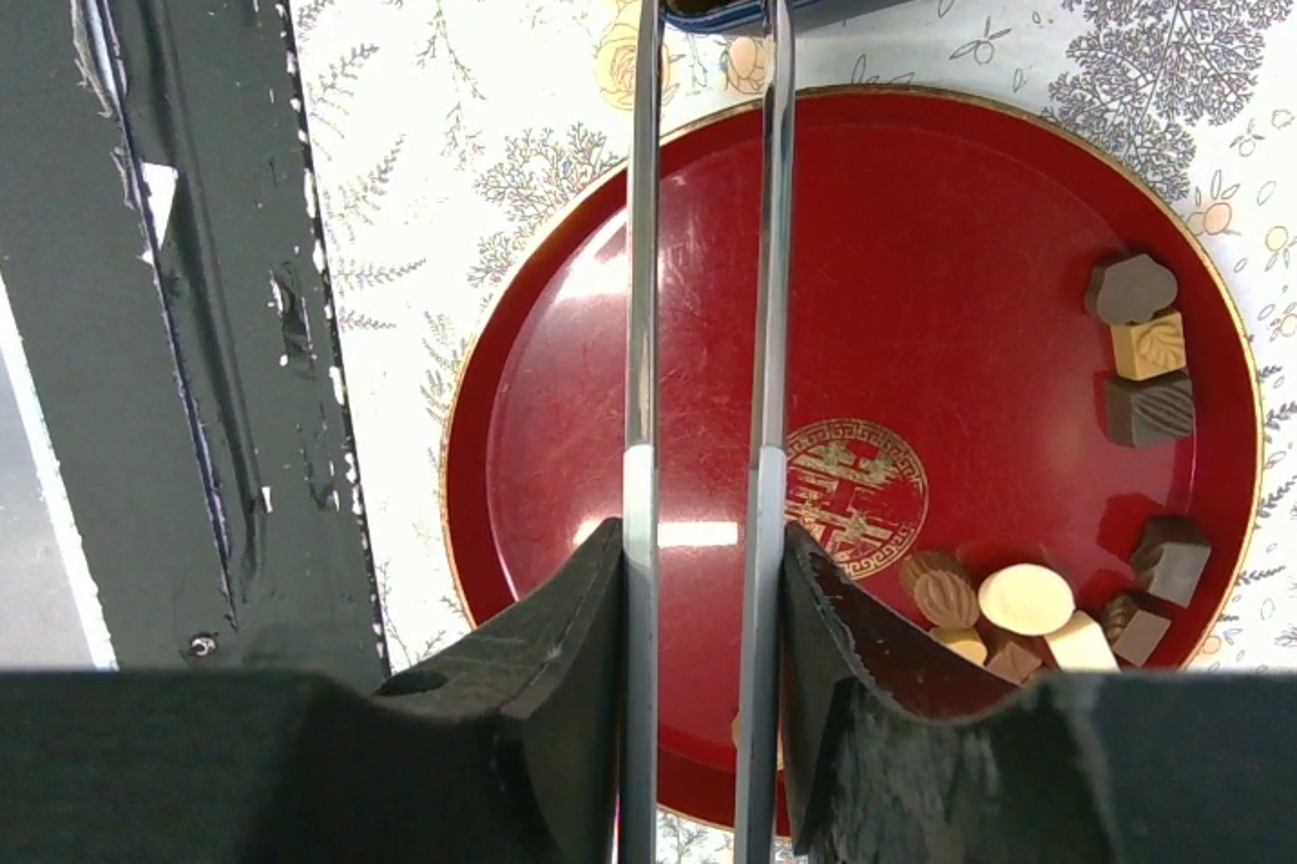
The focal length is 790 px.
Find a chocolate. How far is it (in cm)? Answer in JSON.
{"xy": [1149, 406], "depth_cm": 28.3}
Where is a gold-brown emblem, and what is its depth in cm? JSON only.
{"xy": [854, 493], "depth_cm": 31.1}
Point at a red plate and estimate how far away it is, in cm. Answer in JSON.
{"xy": [948, 230], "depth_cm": 27.9}
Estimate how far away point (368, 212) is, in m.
0.28
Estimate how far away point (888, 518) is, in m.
0.31
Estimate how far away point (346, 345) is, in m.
0.30
